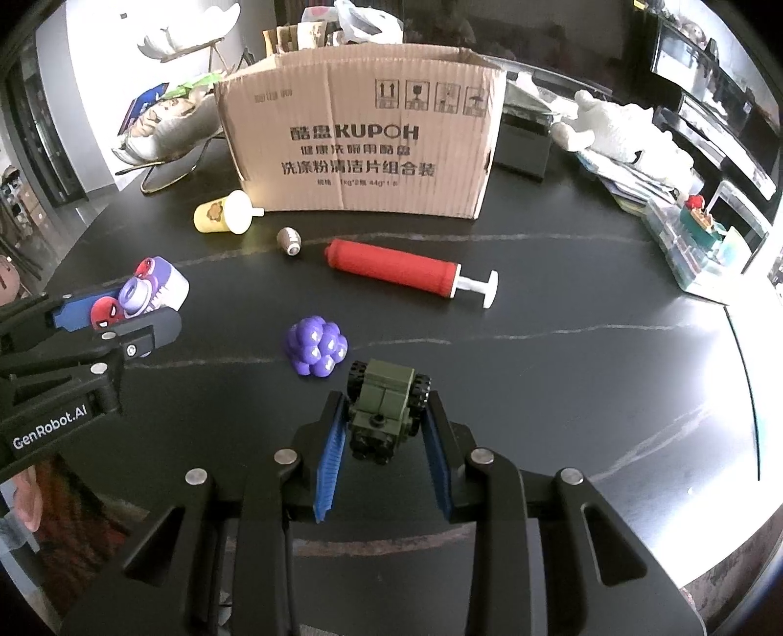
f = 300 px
[request] In this wrist-camera image, is the cardboard box at [360, 126] closer to the camera than the green toy truck at [387, 396] or farther from it?
[reply] farther
[request] For the purple grape toy at [316, 345] to reach the green toy truck at [387, 396], which depth direction relative to the camera is needed: farther or closer?
[reply] closer
[request] I need to know whether the purple grape toy at [316, 345] is too wide for fingers that open to 1.5 centimetres. Is it? (yes/no)
[reply] Yes
[request] The cardboard box at [360, 126] remains still. In the picture, must the green toy truck at [387, 396] travel down or up to get to it?
[reply] up
[request] Looking at the picture, is the purple grape toy at [316, 345] down or up from the cardboard box at [360, 126]? Just say which.
[reply] down
